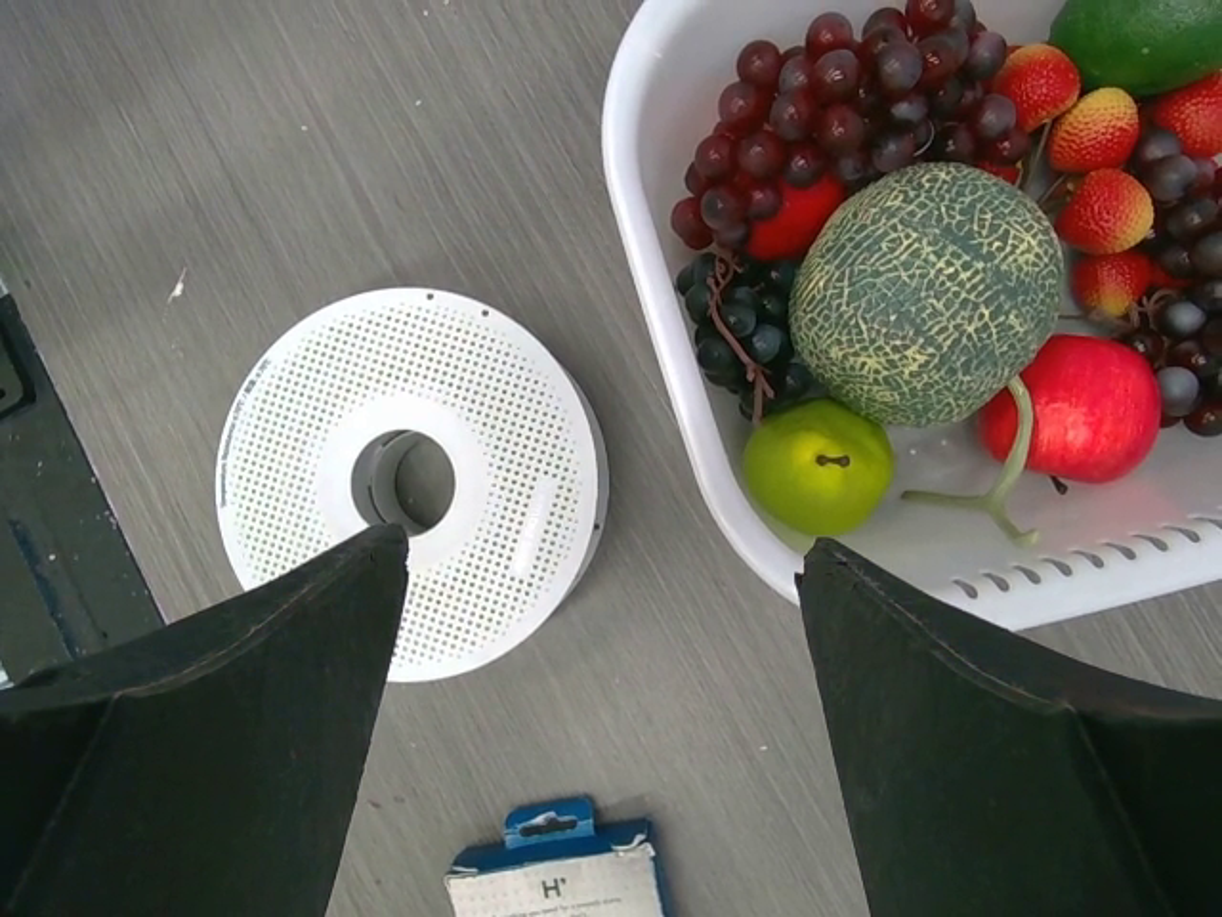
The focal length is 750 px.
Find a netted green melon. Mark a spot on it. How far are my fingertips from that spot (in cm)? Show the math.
Where the fingertips would meet: at (599, 548), depth ≈ 14.9 cm
Netted green melon: at (927, 291), depth ≈ 30.4 cm
Forward = object depth − fingertip depth = 30.4 − 14.9 = 15.5 cm
Right of the fingertips ≈ 13.1 cm
Down from the fingertips ≈ -8.6 cm
Total distance = √(forward² + right² + down²) = √(15.5² + 13.1² + (-8.6)²) = 22.0 cm
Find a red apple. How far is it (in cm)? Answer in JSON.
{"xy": [1096, 402], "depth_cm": 33.9}
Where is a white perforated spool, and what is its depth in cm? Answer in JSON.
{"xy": [426, 362], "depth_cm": 37.7}
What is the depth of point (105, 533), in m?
0.459
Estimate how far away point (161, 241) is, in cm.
46.2
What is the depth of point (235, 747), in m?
0.084
